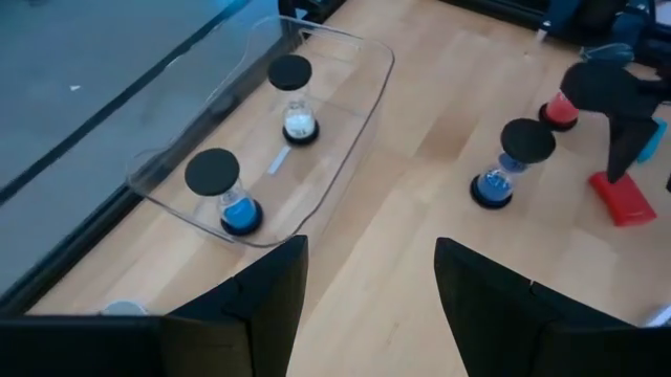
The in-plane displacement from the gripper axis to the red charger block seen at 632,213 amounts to 0.30 m right and 0.09 m down.
